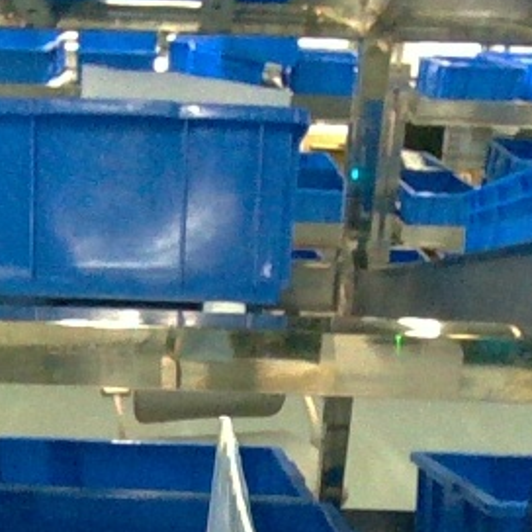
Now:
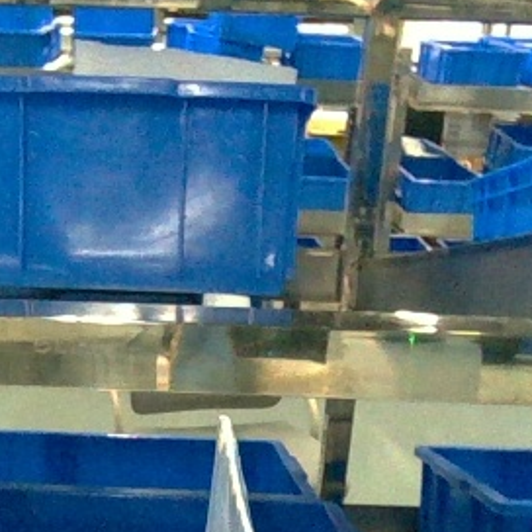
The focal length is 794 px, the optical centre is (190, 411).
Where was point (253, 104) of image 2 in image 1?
[249, 125]
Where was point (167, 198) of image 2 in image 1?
[169, 213]
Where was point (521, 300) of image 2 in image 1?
[501, 307]
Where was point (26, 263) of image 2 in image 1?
[36, 273]
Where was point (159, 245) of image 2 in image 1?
[161, 257]
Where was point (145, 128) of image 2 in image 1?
[149, 147]
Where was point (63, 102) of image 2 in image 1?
[71, 123]
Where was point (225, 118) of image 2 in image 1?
[224, 138]
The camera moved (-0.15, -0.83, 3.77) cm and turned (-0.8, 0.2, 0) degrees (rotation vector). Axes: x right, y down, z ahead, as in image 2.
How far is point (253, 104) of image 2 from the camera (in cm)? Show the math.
Match in image 1: (249, 125)
Lens distortion: small
With the camera's turn undone = (249, 125) rotated by (0.8, -0.2, 0) degrees = (247, 112)
Shift in y = 112 − 104 = 8 px, too small to triangulate
Depth ≈ 64.7 cm
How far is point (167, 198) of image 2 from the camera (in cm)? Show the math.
Match in image 1: (169, 213)
Lens distortion: small
With the camera's turn undone = (169, 213) rotated by (0.8, -0.2, 0) degrees = (166, 201)
Shift in y = 201 − 198 = 3 px, too small to triangulate
Depth ≈ 67.1 cm
